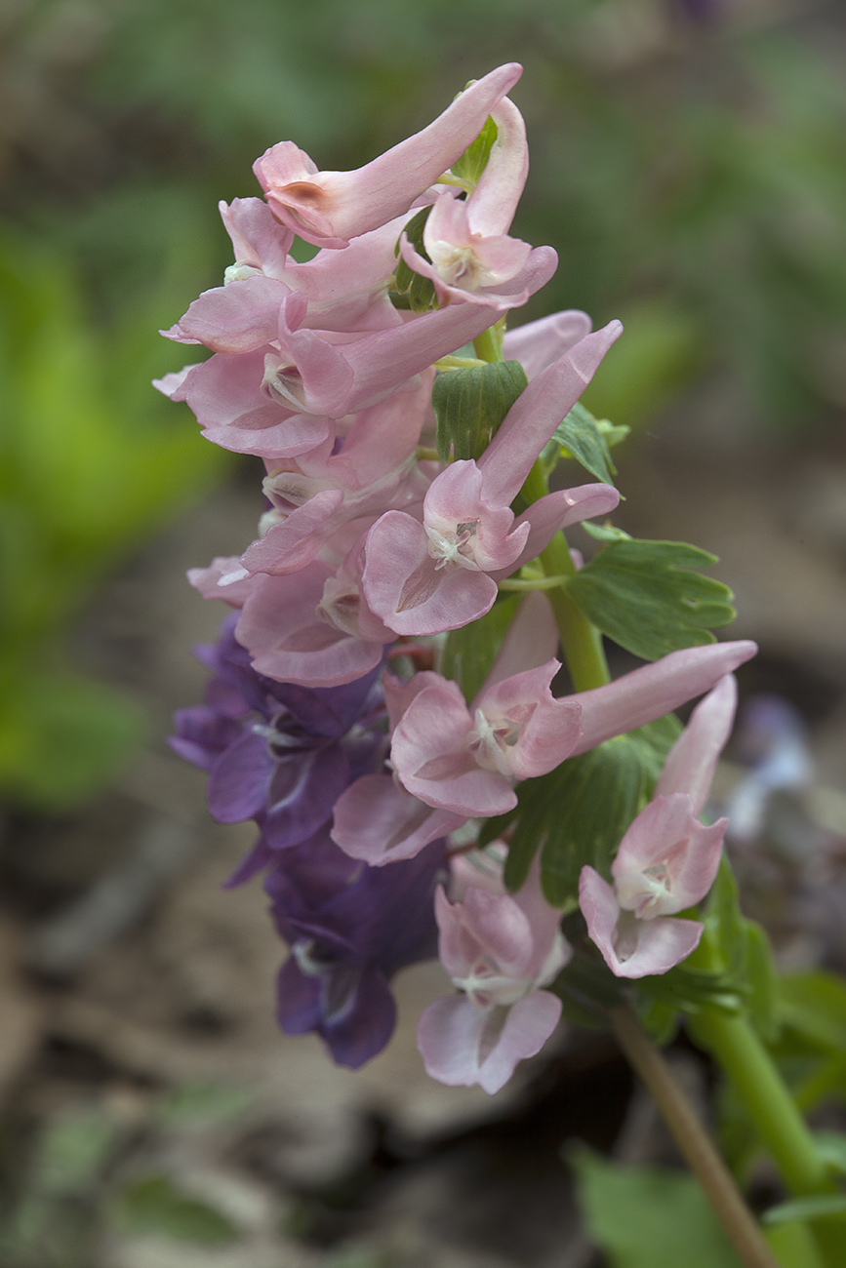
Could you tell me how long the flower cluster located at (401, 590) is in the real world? 5.1 centimetres.
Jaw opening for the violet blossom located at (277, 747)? 1.1 centimetres.
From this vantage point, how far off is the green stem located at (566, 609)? 10.5 centimetres.
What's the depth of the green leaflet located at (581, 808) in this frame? 10.4 centimetres.
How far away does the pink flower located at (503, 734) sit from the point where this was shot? 9.6 centimetres.
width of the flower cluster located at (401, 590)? 3.0 centimetres.
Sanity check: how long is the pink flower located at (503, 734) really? 2.5 centimetres.
